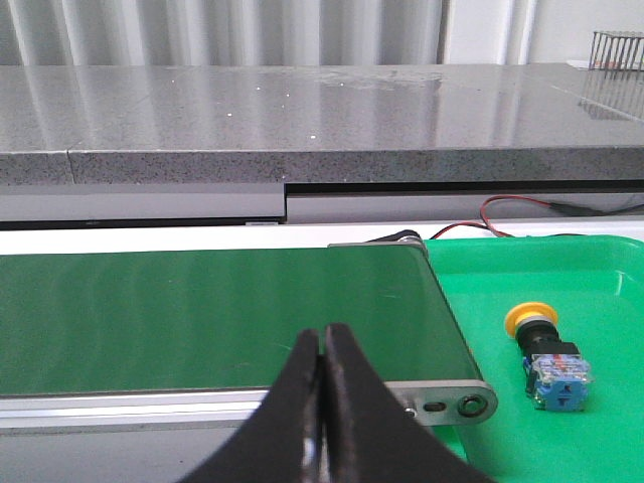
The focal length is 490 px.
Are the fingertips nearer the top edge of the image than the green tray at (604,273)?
no
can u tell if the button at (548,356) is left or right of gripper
right
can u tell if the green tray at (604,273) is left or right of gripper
right
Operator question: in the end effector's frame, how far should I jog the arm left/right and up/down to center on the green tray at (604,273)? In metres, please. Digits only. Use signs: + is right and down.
0.266, 0.135
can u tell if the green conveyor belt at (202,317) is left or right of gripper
left
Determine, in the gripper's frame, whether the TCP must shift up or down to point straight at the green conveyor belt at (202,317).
down
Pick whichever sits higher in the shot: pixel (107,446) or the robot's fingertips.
the robot's fingertips
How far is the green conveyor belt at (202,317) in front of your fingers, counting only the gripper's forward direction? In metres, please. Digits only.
0.174
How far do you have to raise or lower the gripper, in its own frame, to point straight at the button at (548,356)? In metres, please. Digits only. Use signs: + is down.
0.123
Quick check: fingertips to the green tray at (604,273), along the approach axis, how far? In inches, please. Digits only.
13.2
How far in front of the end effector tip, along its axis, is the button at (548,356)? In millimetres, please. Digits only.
183
